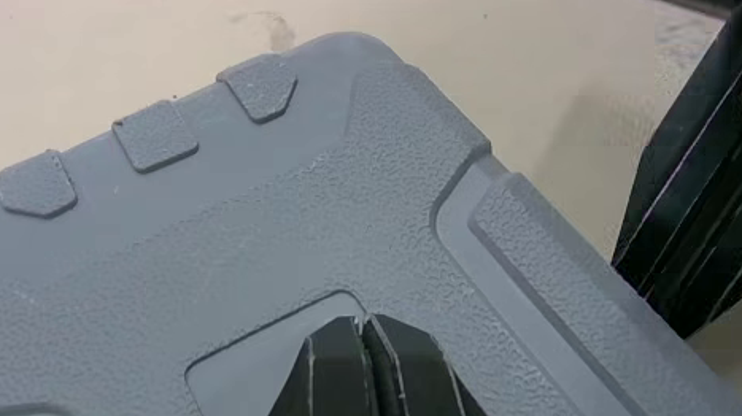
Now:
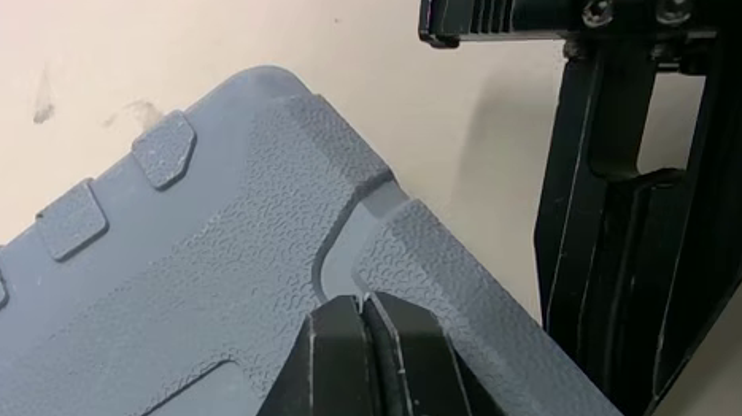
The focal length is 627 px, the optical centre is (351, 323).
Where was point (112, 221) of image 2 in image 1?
[202, 143]
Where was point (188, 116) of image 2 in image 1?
[288, 59]
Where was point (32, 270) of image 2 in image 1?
[108, 177]
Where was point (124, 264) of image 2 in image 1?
[209, 191]
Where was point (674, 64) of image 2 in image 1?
moved
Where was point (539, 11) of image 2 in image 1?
moved
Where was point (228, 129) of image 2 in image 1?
[334, 78]
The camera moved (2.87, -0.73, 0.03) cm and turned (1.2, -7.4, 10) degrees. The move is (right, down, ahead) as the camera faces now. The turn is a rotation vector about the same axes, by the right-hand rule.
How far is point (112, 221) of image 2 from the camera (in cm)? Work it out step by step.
In image 1: (202, 143)
Lens distortion: small
Corrected for the turn = (202, 143) rotated by (-1.2, 7.4, -10) degrees = (259, 182)
Disparity in x = 259 − 112 = 147 px
Pixels from centre = 259 − 351 = -92 px
Depth = (focal length × move right − pixels from centre × move ahead) ÷ disparity = (627 × 2.87 − (-92) × 0.03) ÷ 147 = (1799.49 − (-2.76)) ÷ 147 = 1802.25 ÷ 147 = 12.3 cm
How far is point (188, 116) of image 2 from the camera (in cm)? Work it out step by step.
In image 1: (288, 59)
Lens distortion: small
Corrected for the turn = (288, 59) rotated by (-1.2, 7.4, -10) degrees = (326, 84)
Disparity in x = 326 − 188 = 138 px
Pixels from centre = 326 − 351 = -25 px
Depth = (focal length × move right − pixels from centre × move ahead) ÷ disparity = (627 × 2.87 − (-25) × 0.03) ÷ 138 = (1799.49 − (-0.75)) ÷ 138 = 1800.24 ÷ 138 = 13.0 cm
